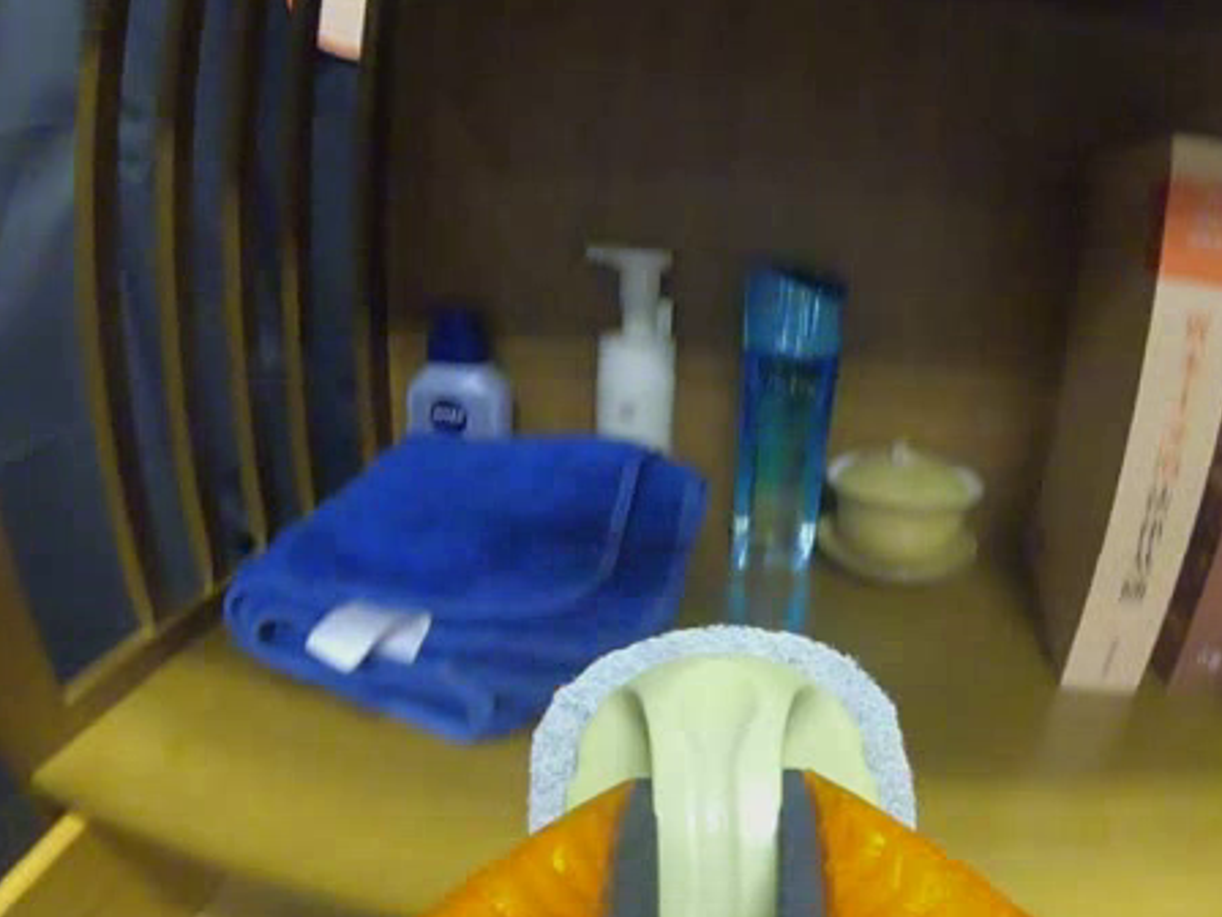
Input: Where in the image can you see a tall blue bottle?
Output: (786, 440)
Input: Find the folded blue towel. Give the pixel, then the depth in cm.
Output: (467, 566), 35.3 centimeters
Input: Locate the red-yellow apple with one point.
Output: I can't answer that: there isn't a red-yellow apple in the photo.
Input: Point to a small blue-capped bottle, then give the depth in cm.
Output: (456, 394), 51.2 centimeters
Input: Where in the image can you see the wooden countertop?
Output: (1095, 825)
